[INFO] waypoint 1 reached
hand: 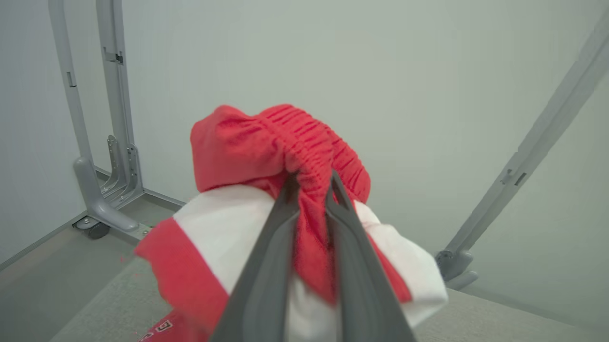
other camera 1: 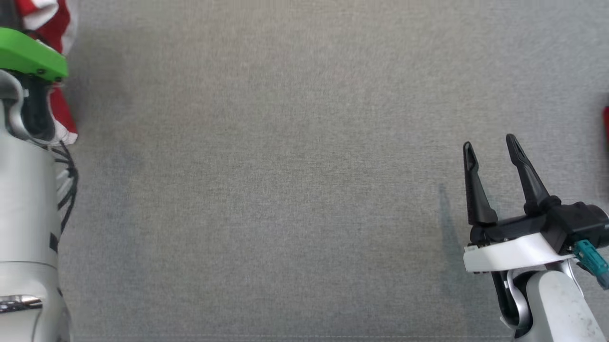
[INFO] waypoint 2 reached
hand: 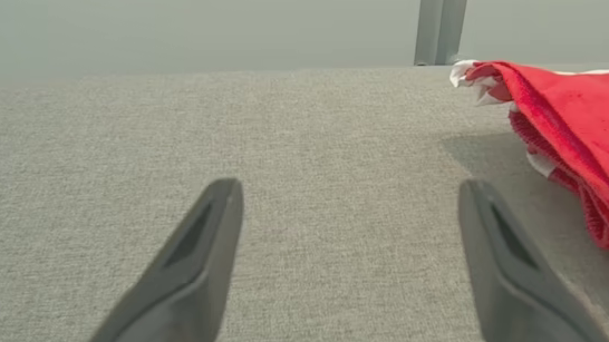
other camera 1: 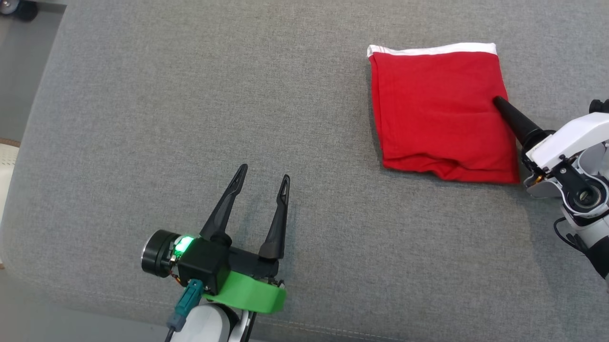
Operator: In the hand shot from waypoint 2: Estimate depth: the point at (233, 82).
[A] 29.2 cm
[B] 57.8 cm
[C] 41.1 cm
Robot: C
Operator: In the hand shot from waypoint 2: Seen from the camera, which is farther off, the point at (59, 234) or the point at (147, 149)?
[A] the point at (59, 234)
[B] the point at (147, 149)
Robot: B
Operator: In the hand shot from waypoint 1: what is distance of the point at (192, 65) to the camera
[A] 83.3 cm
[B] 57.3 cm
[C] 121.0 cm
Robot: B
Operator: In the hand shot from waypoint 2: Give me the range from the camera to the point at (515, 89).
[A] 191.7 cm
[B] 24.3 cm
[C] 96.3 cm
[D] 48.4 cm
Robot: B
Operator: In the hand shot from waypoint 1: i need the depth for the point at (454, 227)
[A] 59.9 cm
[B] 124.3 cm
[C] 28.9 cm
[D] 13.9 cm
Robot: A
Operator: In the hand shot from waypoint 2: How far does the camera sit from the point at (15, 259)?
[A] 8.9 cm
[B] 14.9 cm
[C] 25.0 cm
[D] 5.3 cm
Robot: C
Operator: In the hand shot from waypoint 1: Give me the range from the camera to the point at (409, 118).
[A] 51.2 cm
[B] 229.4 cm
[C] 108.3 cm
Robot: A
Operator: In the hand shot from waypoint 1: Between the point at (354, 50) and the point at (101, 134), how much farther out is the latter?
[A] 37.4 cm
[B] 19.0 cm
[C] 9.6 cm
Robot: B
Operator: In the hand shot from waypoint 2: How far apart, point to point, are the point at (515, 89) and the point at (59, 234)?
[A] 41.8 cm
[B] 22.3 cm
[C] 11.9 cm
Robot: B
